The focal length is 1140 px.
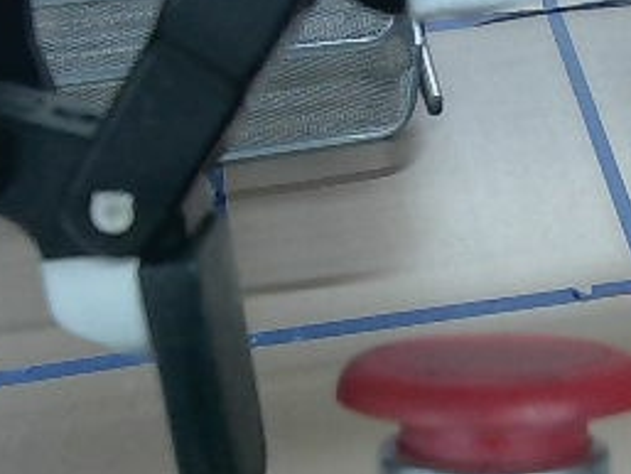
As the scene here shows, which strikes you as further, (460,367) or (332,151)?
(332,151)

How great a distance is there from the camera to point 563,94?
72.9 cm

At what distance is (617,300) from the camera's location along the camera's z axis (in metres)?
0.622

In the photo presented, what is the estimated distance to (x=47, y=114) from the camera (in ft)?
0.422

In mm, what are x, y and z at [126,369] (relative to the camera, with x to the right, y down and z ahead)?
(-102, 72, 623)

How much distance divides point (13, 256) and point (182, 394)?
56.8 cm

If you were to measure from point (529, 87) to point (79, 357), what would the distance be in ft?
1.083

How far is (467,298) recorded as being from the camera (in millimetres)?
633

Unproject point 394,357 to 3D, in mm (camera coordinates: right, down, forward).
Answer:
(10, 15, 139)

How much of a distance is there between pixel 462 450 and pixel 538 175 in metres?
0.574

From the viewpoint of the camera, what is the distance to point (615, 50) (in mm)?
750

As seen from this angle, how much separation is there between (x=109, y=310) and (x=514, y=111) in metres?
0.615

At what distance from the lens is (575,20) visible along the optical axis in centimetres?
77.3

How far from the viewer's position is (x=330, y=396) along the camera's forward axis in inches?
23.66

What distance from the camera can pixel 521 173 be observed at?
2.261ft

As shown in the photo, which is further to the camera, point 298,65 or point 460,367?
point 298,65

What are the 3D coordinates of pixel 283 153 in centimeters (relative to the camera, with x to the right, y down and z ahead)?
(-1.9, -5.1, 70.7)

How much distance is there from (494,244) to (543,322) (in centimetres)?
6.1

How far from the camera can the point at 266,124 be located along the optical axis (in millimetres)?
716

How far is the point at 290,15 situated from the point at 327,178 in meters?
0.583
